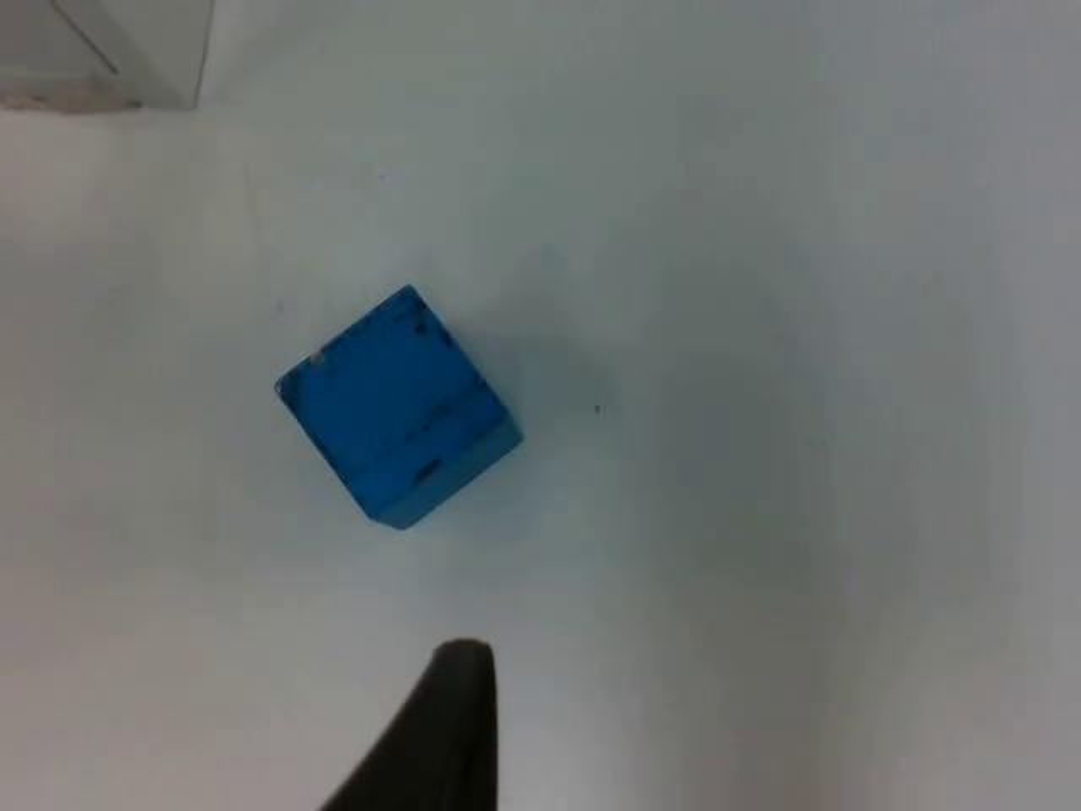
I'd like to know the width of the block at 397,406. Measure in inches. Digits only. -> 1.9
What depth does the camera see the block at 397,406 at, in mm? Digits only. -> 288
